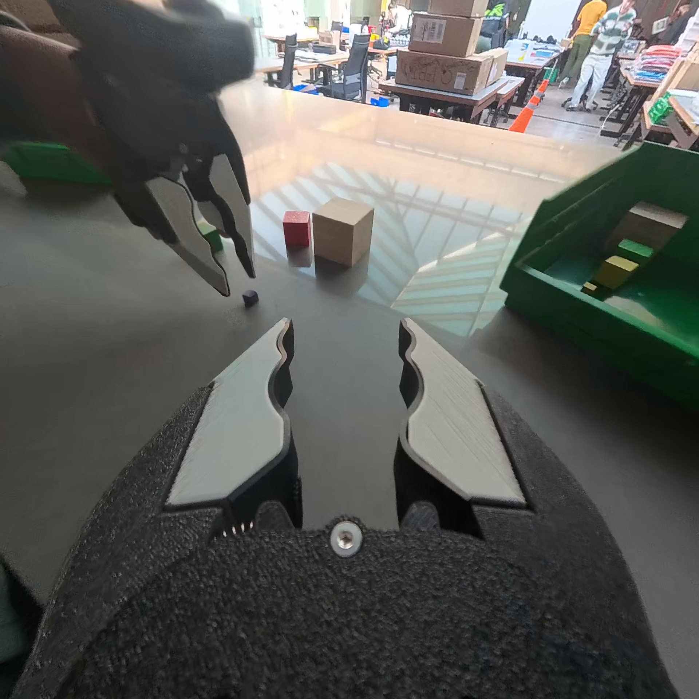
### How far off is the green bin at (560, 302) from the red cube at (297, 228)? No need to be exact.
0.28 m.

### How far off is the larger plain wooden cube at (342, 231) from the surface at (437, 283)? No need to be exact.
0.12 m.

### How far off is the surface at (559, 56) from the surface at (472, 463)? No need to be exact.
7.83 m.

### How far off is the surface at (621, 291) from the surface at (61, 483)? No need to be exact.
0.52 m.

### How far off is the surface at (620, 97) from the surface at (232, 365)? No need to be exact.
7.17 m.

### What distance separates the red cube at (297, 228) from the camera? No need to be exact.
0.34 m.

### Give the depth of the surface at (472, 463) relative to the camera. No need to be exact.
0.07 m.

